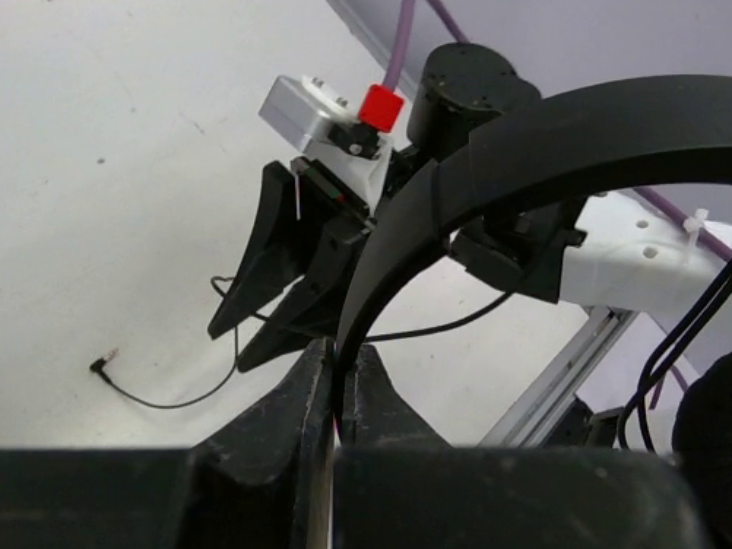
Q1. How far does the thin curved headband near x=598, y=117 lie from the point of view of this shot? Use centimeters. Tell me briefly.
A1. From the lens, the thin curved headband near x=598, y=117 is about 8.9 centimeters away.

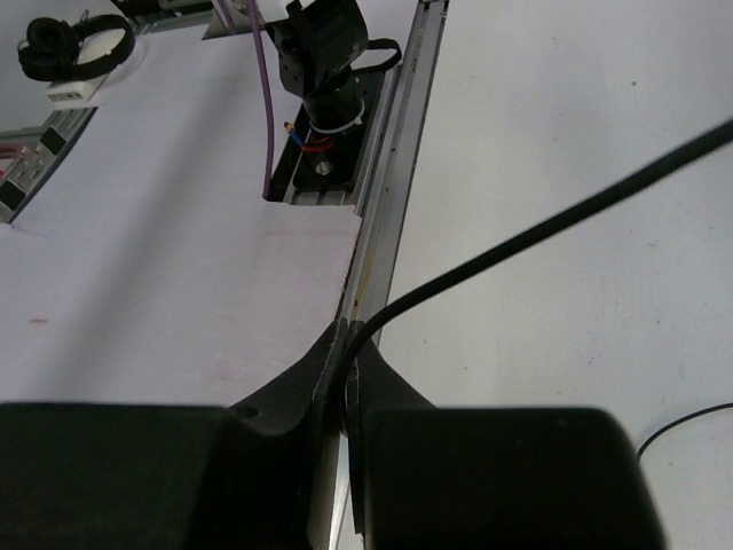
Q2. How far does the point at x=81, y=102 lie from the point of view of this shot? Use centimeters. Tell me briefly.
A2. From the lens, the point at x=81, y=102 is about 73.7 centimeters away.

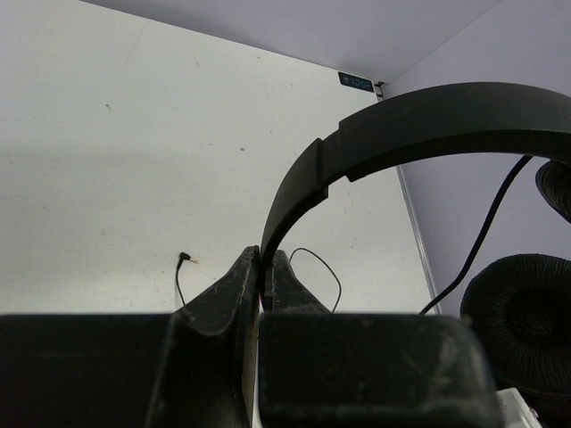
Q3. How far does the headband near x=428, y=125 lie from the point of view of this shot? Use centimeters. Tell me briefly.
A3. From the lens, the headband near x=428, y=125 is about 8.2 centimeters away.

